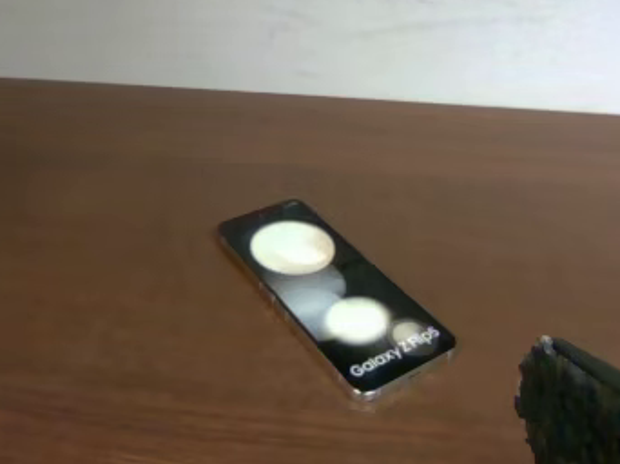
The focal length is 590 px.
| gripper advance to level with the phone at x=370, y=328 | 0.189 m. |
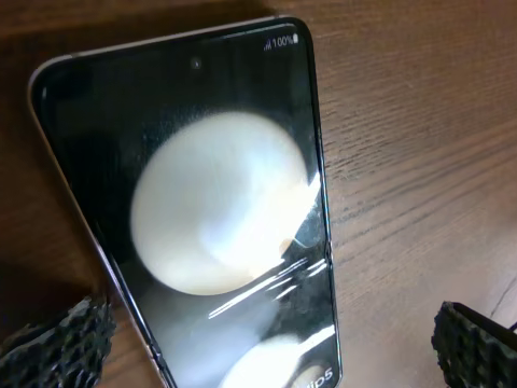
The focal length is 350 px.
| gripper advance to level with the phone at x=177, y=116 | 0.014 m. |
